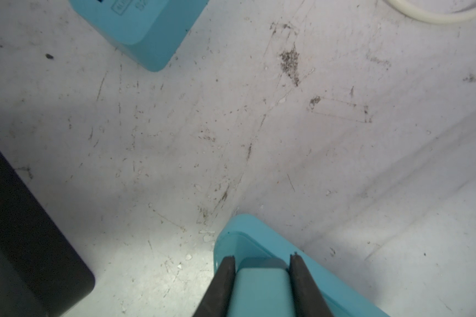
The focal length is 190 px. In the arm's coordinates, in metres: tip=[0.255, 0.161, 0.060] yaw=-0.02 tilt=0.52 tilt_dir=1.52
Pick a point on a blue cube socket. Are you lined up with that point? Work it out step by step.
Blue cube socket: at (145, 26)
Where the gripper would land: (258, 265)
Gap right in the picture ≈ -0.067 m
Gap up in the picture ≈ 0.126 m
Picture right, in the arm's axes = (cos(yaw), sin(yaw)) = (cos(-0.02), sin(-0.02)) = (1.000, -0.020)
Picture up, in the arm's axes = (-sin(yaw), cos(yaw)) = (0.020, 1.000)
Move = gap right × picture right + gap up × picture up = -0.067 × (1.000, -0.020) + 0.126 × (0.020, 1.000) = (-0.064, 0.127) m
New position = tip + move = (0.255, 0.161) + (-0.064, 0.127) = (0.191, 0.288) m
Distance to move = √((-0.064)² + 0.127²) = 0.142 m
Lined up (within 0.02 m)? 0.142 ≥ 0.02, so no
